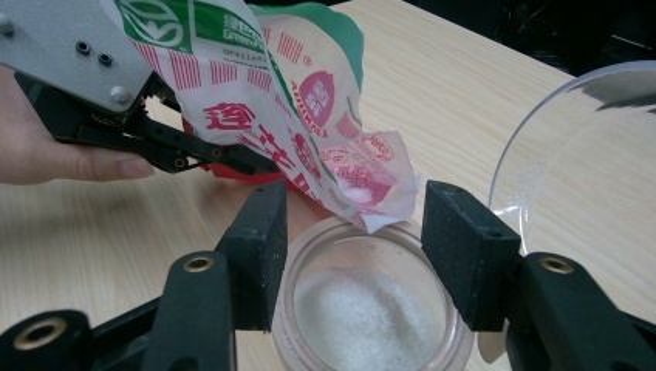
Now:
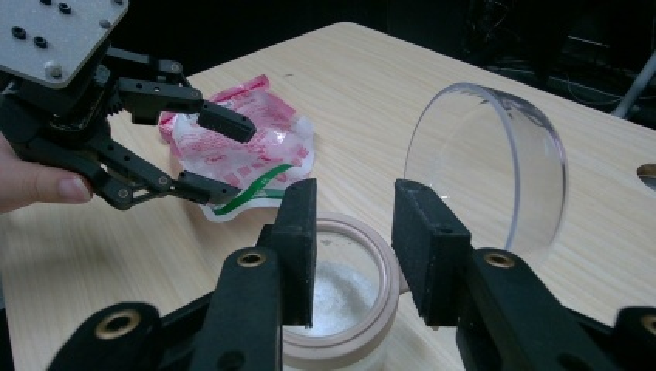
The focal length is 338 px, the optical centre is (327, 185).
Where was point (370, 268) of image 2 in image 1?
[423, 285]
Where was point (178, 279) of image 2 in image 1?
hidden
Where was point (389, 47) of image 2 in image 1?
[431, 23]
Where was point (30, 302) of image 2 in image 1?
[20, 264]
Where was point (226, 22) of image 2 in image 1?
out of view
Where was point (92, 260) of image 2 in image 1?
[91, 224]
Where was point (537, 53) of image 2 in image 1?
[574, 50]
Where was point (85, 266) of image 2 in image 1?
[84, 230]
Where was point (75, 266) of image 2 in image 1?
[72, 229]
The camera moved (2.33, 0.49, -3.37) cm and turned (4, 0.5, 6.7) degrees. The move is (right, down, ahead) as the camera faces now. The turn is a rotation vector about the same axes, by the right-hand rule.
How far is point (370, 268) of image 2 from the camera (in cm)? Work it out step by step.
In image 1: (423, 285)
Lens distortion: small
With the camera's turn undone = (423, 285) rotated by (-4, -0.5, -6.7) degrees = (435, 299)
Disparity in x = 435 - 370 = 65 px
Pixels from centre = 435 - 327 = 108 px
Depth = (focal length * move right - pixels from centre * move ahead) / disparity = (338 * 2.33 - 108 * (-3.37)) / 65 = (787.54 - (-363.96)) / 65 = 1151.5 / 65 = 17.7 cm
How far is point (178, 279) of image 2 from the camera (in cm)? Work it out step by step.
In image 1: hidden, so can't triangulate
Estimated depth ≈ 27.0 cm
